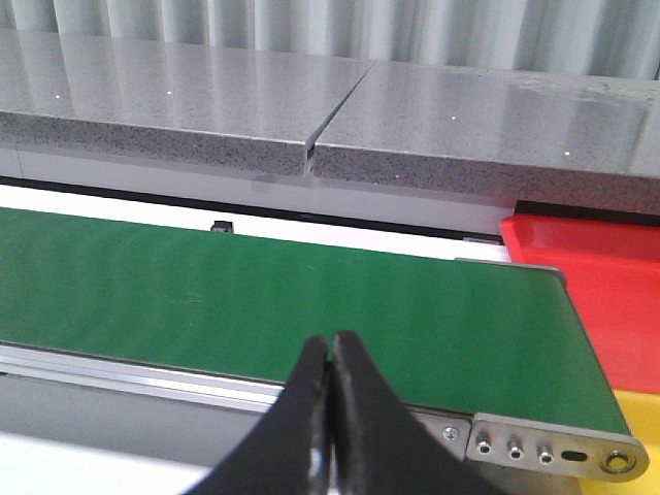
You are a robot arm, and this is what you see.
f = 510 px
Prompt: Depth reading at the point at (x=97, y=254)? (in mm) Number only.
Response: 363

Prompt: How far is it from the point at (x=97, y=254) over to the point at (x=236, y=160)? (in mm) Number only.
Response: 220

Prompt: Which is the more faraway one, the point at (x=259, y=126) or the point at (x=74, y=264)?
Response: point at (x=259, y=126)

Prompt: How far would I have to move to get from the point at (x=545, y=296) to the point at (x=259, y=126) in a straight line? (in mm) Number only.
Response: 360

Prompt: How far into the scene is the point at (x=539, y=61), counting from the camera? (in mm) Number only.
Response: 1039

